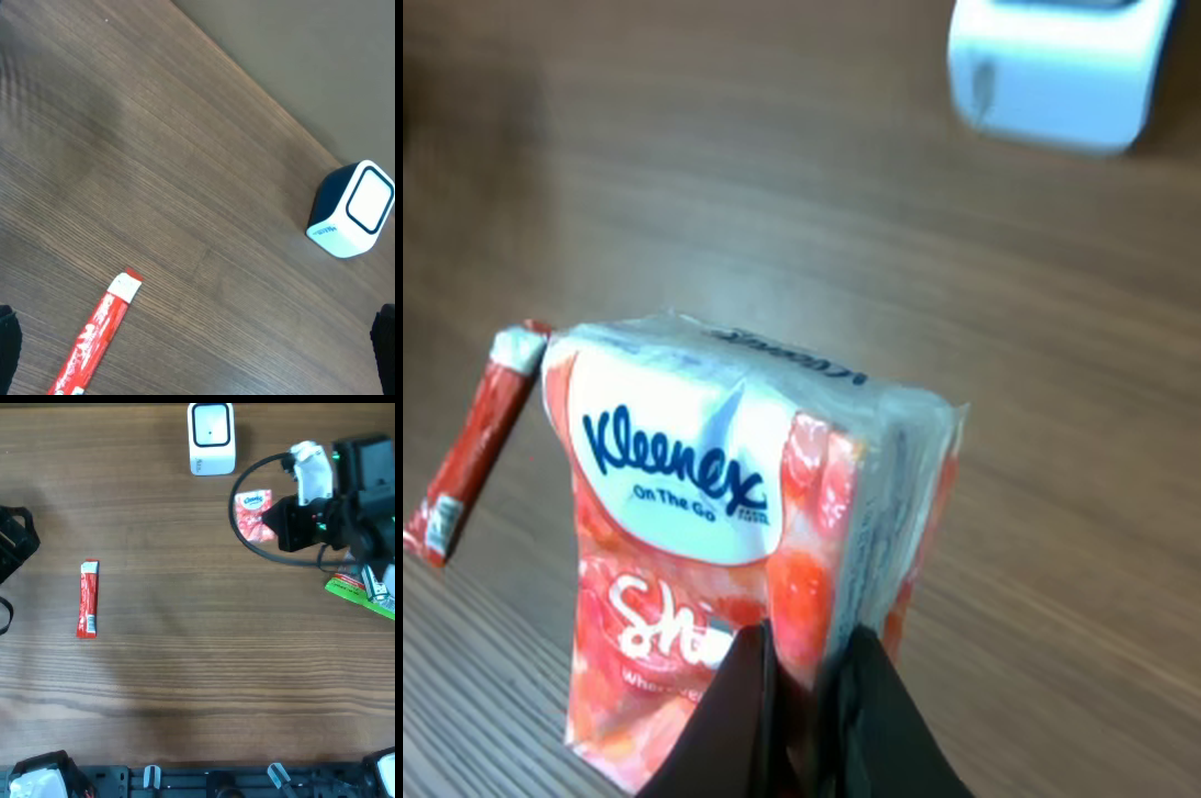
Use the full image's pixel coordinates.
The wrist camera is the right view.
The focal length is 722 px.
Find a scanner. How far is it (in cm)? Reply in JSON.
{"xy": [1057, 65], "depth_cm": 30.4}
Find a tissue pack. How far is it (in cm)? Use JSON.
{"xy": [729, 553], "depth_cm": 9.2}
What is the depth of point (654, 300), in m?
0.414
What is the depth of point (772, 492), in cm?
8.5
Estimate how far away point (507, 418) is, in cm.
42.6
